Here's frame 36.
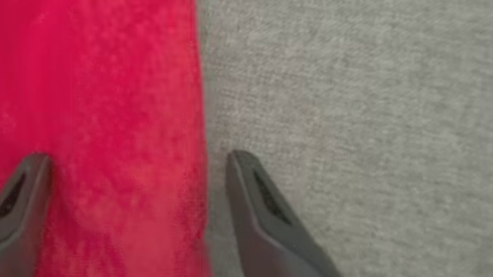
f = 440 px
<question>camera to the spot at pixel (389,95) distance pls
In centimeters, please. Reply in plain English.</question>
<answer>Maybe 11.7 cm.</answer>
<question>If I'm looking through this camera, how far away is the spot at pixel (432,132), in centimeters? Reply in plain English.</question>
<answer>I'd say 11.6 cm.</answer>
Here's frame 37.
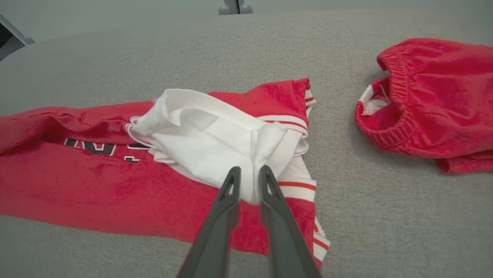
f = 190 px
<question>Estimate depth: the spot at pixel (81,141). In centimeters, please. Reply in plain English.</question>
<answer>19.4 cm, roughly.</answer>
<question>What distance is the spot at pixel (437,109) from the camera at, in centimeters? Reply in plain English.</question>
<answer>13.2 cm, roughly.</answer>
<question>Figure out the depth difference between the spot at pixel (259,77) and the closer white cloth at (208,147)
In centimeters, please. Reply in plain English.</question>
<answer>Around 10.0 cm deeper.</answer>
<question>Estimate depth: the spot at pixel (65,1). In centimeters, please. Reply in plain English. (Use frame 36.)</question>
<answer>Around 10.4 cm.</answer>
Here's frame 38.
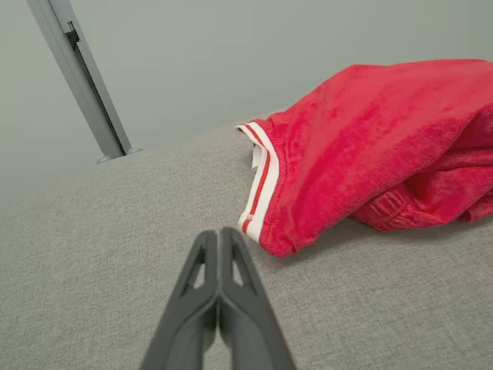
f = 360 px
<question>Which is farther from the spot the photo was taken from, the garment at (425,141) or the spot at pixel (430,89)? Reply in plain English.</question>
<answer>The spot at pixel (430,89) is farther.</answer>
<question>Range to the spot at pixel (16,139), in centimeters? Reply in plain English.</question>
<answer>Roughly 69.8 cm.</answer>
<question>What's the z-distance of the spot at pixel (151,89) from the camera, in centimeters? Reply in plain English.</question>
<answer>Around 71.1 cm.</answer>
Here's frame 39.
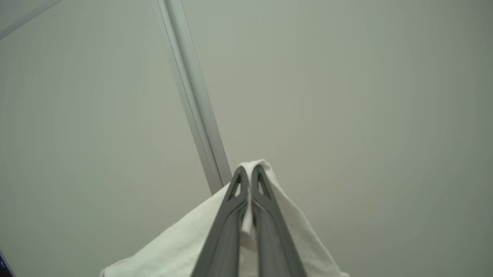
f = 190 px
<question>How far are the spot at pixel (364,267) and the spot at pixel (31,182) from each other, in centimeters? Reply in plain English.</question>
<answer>I'd say 83.7 cm.</answer>
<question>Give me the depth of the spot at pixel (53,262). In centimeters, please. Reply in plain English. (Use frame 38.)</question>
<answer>26.6 cm, roughly.</answer>
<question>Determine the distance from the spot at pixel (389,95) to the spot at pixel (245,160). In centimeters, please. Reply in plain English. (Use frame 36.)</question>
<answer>It's about 4.1 cm.</answer>
